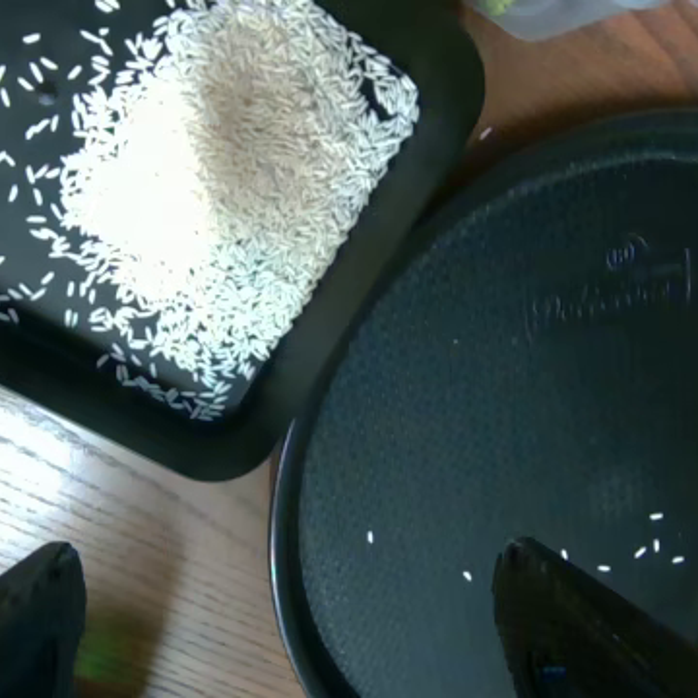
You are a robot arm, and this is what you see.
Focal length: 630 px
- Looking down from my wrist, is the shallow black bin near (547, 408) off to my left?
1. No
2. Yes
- 1.
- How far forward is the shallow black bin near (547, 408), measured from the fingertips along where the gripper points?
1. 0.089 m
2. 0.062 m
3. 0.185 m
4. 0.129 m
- 3.
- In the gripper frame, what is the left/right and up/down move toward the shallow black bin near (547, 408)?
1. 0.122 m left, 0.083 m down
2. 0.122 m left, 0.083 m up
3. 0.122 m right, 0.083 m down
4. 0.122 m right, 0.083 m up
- 3.
